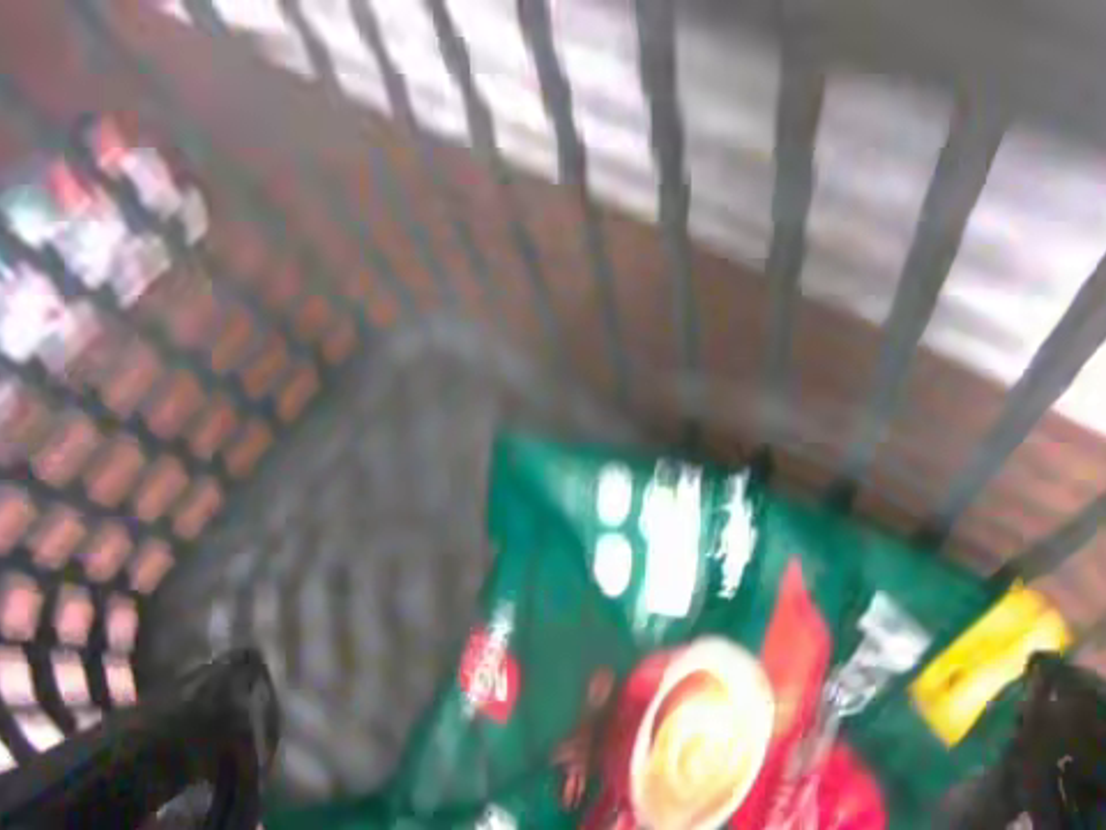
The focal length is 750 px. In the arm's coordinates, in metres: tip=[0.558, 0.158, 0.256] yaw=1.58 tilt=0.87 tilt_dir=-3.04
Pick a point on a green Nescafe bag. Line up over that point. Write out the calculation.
Green Nescafe bag: at (724, 676)
Going straight down, the gripper lands at: (705, 734)
Offset right in the image ≈ 0.007 m
Offset up in the image ≈ 0.018 m
Image right, in the arm's axes = (cos(yaw), sin(yaw)) = (cos(1.58), sin(1.58)) = (-0.009, 1.000)
Image up, in the arm's axes = (-sin(yaw), cos(yaw)) = (-1.000, -0.009)
Move = offset right × image right + offset up × image up = 0.007 × (-0.009, 1.000) + 0.018 × (-1.000, -0.009) = (-0.018, 0.007) m
Goal = tip + move = (0.558, 0.158) + (-0.018, 0.007) = (0.540, 0.165) m
Length of the move = √((-0.018)² + 0.007²) = 0.019 m
Lined up already (within 0.02 m)? 0.019 < 0.02, so yes
